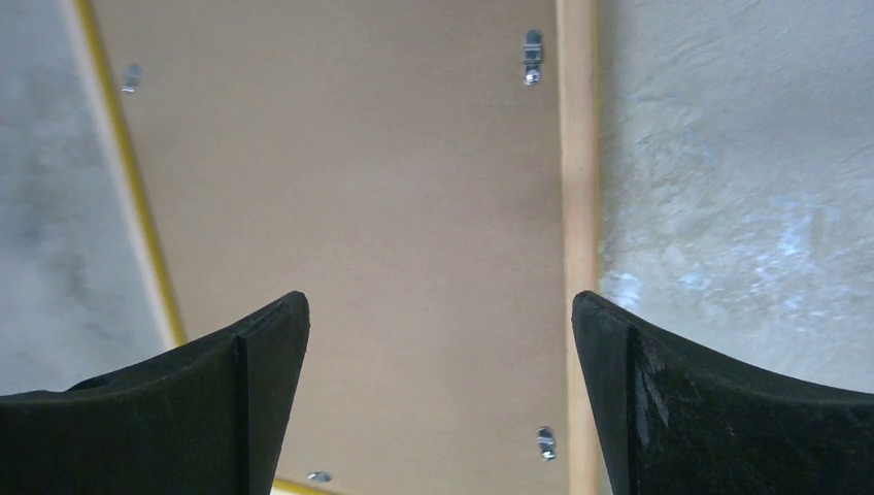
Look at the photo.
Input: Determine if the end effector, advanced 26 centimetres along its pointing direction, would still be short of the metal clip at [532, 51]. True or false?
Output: False.
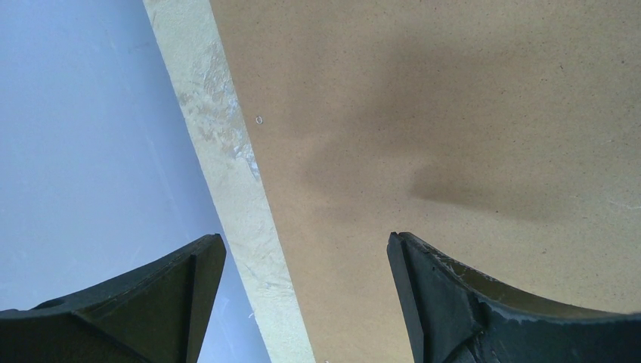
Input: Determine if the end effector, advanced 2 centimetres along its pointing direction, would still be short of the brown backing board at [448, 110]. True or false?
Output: True.
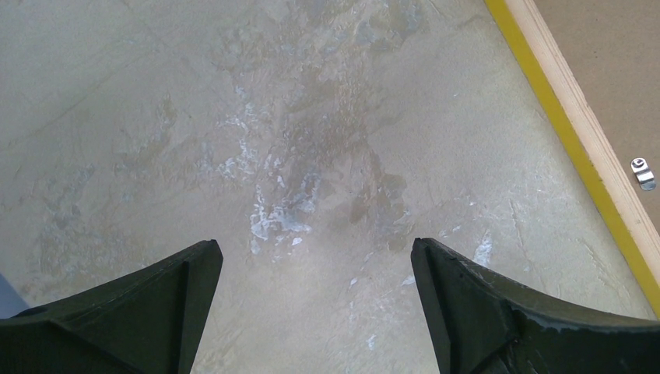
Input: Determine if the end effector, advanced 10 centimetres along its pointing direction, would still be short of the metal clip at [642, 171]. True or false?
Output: False.
